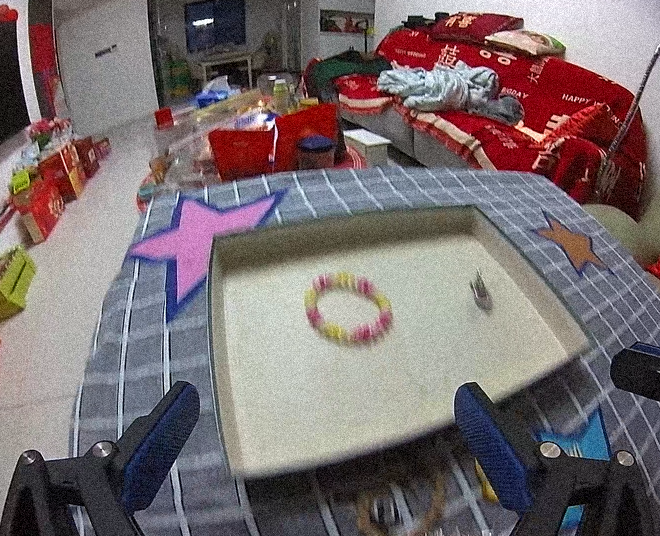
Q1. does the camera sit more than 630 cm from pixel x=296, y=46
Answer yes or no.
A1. no

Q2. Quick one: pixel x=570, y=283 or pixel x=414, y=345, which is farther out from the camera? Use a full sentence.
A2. In terms of distance to the camera, between pixel x=414, y=345 and pixel x=570, y=283 the larger belongs to pixel x=570, y=283.

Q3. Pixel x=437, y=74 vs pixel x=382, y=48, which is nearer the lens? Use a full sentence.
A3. Pixel x=437, y=74 and pixel x=382, y=48 differ in depth, and the closer of them is pixel x=437, y=74.

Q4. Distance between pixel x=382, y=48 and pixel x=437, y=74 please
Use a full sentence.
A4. The Euclidean distance from pixel x=382, y=48 to pixel x=437, y=74 measures 158 cm.

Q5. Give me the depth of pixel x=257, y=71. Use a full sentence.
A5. From where the picture was taken, pixel x=257, y=71 is about 476 cm away.

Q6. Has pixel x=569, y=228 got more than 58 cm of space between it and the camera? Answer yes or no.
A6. no

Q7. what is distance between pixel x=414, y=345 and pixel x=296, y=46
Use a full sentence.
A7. Pixel x=414, y=345 and pixel x=296, y=46 are 574 cm apart.

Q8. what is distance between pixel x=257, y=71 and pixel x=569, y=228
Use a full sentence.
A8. The estimated distance from pixel x=569, y=228 to pixel x=257, y=71 is 592 cm.

